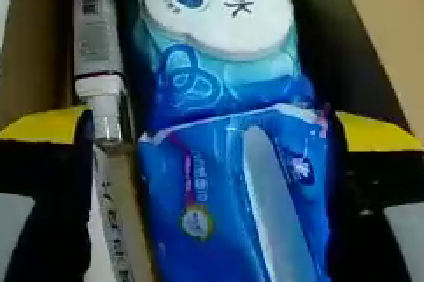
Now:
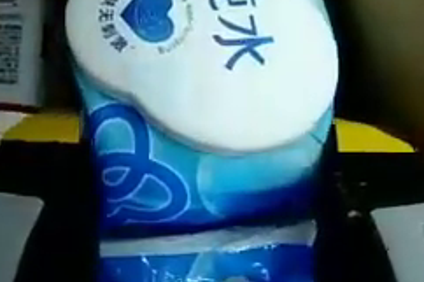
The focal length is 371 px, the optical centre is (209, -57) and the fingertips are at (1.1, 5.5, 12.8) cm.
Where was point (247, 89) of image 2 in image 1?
[245, 26]
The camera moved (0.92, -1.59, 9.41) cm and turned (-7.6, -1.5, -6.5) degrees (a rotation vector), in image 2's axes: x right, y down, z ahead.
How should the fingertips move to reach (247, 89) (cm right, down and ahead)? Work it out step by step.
In image 1: (245, 26)
Lens distortion: noticeable, but triangulation still works here
With the camera's turn undone = (245, 26) rotated by (7.6, 1.5, 6.5) degrees = (247, -20)
Disparity in y = -20 - 89 = -109 px
Pixels from centre = -20 - (-57) = 37 px
Depth = (focal length * move down - pixels from centre * move ahead) / disparity = (371 * (-1.59) - 37 * 9.41) / (-109) = (-589.89 - 348.17) / (-109) = -938.06 / (-109) = 8.6 cm
Right of the camera ≈ 0.9 cm
Down from the camera ≈ 3.6 cm
Offset = (right, down, depth) - fingertips = (0.9, 3.6, 8.6) - (1.1, 5.5, 12.8) = (-0.2, -1.9, -4.2) cm
Would the fingertips close on that exact spot? no
